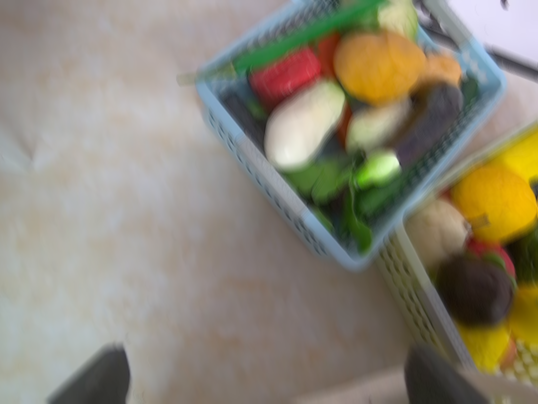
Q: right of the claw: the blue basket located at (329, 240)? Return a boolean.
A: True
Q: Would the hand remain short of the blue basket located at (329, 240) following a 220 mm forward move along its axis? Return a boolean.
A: False
